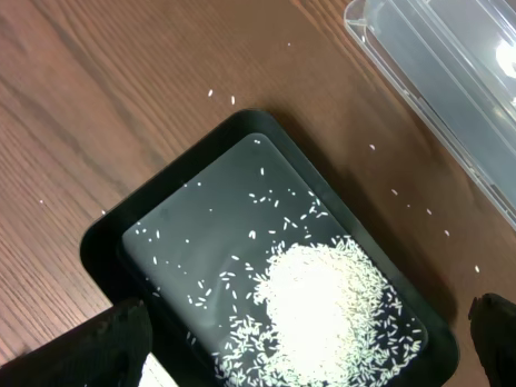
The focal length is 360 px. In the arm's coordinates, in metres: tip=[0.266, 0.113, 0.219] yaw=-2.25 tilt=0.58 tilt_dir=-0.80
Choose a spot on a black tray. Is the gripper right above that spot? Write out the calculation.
Black tray: at (117, 271)
Spot straight below the gripper: (286, 254)
Error right in the image ≈ -0.142 m
Error up in the image ≈ -0.015 m
Image right, in the arm's axes = (cos(yaw), sin(yaw)) = (cos(-2.25), sin(-2.25)) = (-0.628, -0.778)
Image up, in the arm's axes = (-sin(yaw), cos(yaw)) = (0.778, -0.628)
Move = error right × image right + error up × image up = -0.142 × (-0.628, -0.778) + (-0.015) × (0.778, -0.628) = (0.078, 0.120) m
Goal = tip + move = (0.266, 0.113) + (0.078, 0.120) = (0.344, 0.233) m
Length of the move = √(0.078² + 0.120²) = 0.143 m
Lined up (within 0.02 m)? 0.143 ≥ 0.02, so no
